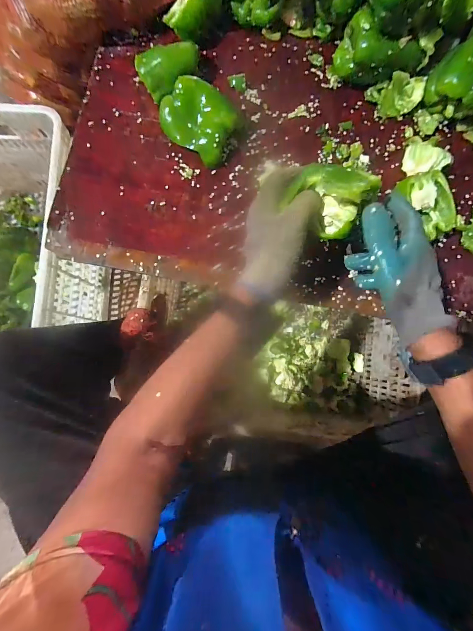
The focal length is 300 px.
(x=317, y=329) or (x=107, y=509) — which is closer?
(x=107, y=509)

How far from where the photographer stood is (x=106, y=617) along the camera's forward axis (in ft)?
0.516

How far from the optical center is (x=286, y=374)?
0.691m

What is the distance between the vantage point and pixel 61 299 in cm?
58.2

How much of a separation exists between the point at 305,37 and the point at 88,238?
1.557ft

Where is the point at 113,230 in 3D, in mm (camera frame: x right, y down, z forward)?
(-185, -128, 446)

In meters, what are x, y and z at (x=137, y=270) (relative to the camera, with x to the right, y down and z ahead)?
(-0.147, -0.066, 0.440)

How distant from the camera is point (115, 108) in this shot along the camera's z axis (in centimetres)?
46.6

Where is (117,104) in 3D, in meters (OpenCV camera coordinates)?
(-0.188, -0.332, 0.468)

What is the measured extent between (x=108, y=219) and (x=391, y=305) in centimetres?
40.1

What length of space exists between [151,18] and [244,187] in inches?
12.11

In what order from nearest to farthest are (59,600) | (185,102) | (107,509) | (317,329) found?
(59,600), (107,509), (185,102), (317,329)

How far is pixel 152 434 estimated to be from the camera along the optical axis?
271 mm

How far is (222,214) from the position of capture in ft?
1.483

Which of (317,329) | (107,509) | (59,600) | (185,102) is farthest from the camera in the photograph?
(317,329)

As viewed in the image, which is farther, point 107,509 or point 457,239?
point 457,239

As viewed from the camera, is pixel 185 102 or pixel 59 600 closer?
pixel 59 600

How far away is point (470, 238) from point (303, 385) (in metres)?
0.432

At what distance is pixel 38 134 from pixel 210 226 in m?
0.489

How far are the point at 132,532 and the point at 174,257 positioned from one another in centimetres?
33.5

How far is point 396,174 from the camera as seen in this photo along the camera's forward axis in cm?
45.9

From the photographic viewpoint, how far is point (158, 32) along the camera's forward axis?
1.587 ft

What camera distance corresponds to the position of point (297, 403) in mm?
677
